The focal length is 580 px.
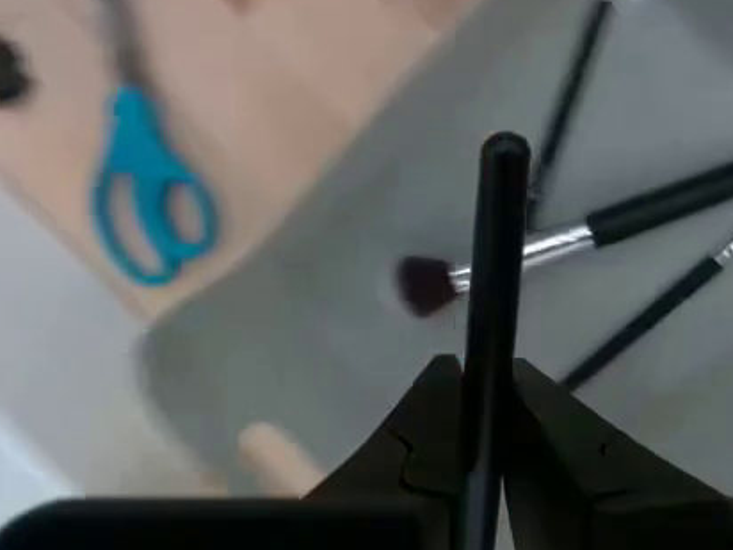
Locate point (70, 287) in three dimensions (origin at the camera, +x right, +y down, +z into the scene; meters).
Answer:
(-0.122, 0.005, 0.253)

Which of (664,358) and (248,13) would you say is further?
(248,13)

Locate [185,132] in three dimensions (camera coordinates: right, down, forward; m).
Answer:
(-0.071, -0.056, 0.237)

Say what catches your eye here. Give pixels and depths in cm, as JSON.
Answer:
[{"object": "dark-handled brush", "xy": [484, 298], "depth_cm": 8.0}]

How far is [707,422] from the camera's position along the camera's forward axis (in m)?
0.18

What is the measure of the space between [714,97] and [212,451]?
18.5cm

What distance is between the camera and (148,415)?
0.23m

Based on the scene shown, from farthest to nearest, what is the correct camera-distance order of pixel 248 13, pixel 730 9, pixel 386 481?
pixel 248 13 > pixel 730 9 > pixel 386 481

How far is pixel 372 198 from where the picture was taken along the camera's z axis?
0.22m

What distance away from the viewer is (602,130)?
0.18 meters

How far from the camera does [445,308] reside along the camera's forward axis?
214 millimetres

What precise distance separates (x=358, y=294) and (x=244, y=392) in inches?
2.33

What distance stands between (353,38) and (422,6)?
0.088 feet

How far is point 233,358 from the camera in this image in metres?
0.20

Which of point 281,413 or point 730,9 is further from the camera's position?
point 281,413

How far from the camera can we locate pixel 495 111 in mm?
191

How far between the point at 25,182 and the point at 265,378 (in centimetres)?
15.4

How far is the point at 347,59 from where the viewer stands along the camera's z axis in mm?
206
